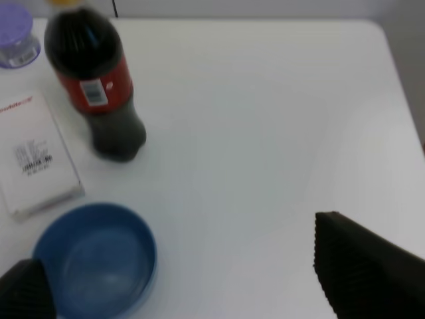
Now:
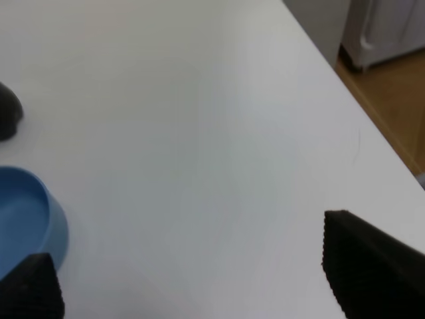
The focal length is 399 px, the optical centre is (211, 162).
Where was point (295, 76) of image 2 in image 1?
[405, 215]
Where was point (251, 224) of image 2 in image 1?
out of view
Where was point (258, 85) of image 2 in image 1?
[365, 210]
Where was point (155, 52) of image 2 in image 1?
[277, 132]
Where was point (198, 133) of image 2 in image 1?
[292, 238]
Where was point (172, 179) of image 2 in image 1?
[254, 276]
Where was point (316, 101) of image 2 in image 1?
[417, 252]
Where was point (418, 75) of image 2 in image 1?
out of view
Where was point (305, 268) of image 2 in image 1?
out of view
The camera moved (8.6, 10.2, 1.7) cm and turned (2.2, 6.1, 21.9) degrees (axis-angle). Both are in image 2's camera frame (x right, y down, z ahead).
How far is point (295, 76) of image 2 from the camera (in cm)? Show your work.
Match in image 1: (405, 215)
Lens distortion: small
With the camera's turn undone = (405, 215) rotated by (-2.2, -6.1, -21.9) degrees = (364, 162)
Shift in y = 162 − 76 = 86 px
Pixels from centre = 162 − 162 = 0 px
Depth = (focal length × move down − pixels from centre × move ahead) ÷ shift = (399 × 10.2 − 0 × 1.7) ÷ 86 = (4069.8 − 0) ÷ 86 = 4069.8 ÷ 86 = 47.3 cm
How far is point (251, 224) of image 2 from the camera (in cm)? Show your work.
Match in image 1: out of view, so can't triangulate
Estimated depth ≈ 37.1 cm
